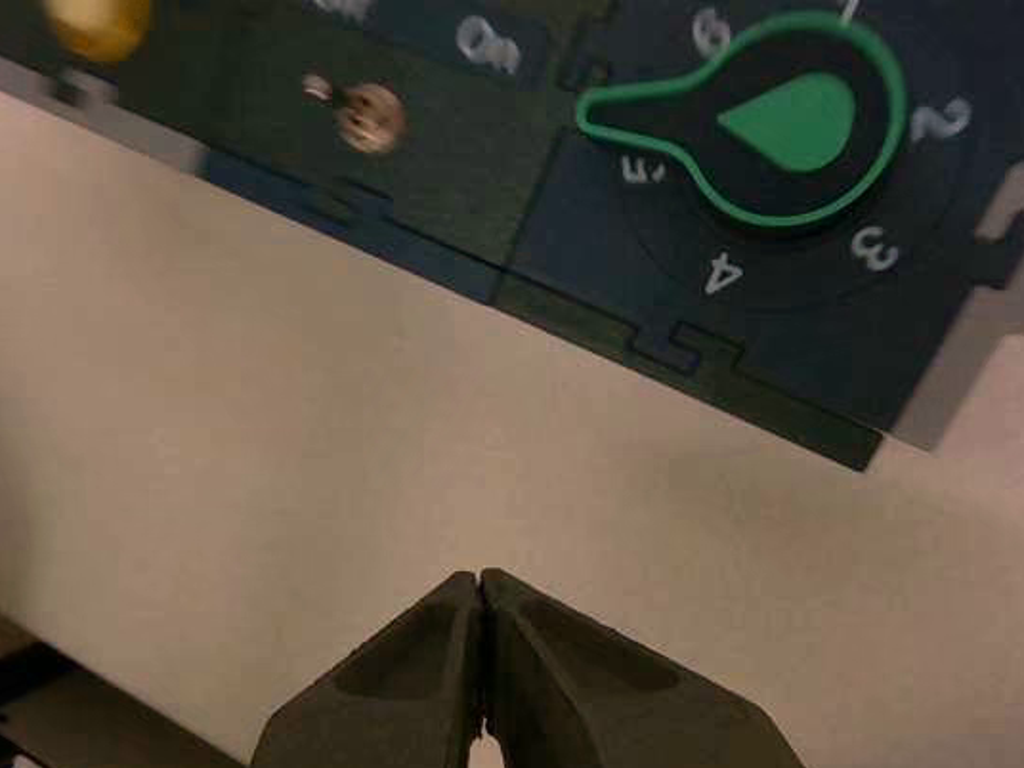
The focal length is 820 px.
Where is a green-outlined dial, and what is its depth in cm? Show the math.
Location: (780, 123)
Edges: (722, 53), (792, 227)
Span in the image = √((792 − 722)² + (227 − 53)²) = 188 px
True span ≈ 4.3 cm
Distance = focal length × true span / span in the image = 820 × 4.3 / 188 = 18.8 cm
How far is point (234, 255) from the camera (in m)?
0.340
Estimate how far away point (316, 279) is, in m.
0.328
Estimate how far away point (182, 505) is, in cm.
36.6
